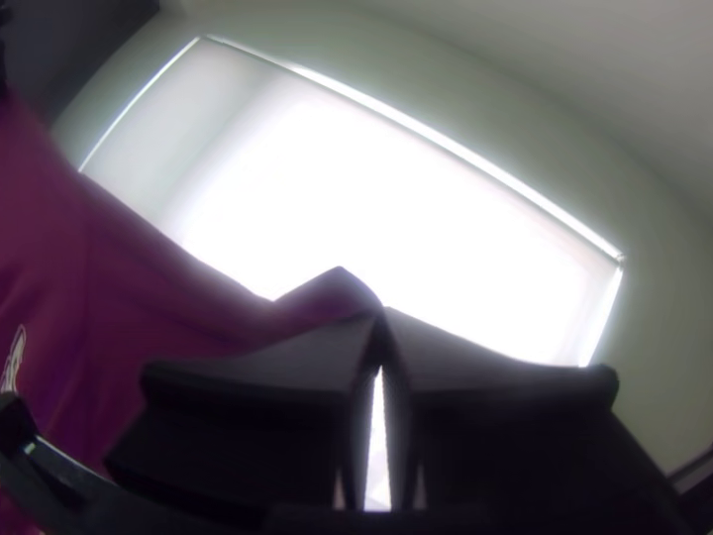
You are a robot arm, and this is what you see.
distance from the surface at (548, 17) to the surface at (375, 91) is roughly fifty-seven centimetres
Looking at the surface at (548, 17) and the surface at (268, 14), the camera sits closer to the surface at (548, 17).
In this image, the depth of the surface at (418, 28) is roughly ninety-three centimetres.
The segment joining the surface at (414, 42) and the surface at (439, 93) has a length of twenty-three centimetres.
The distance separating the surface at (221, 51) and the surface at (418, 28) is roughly seventy-five centimetres.
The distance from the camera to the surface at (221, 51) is one hundred four centimetres.
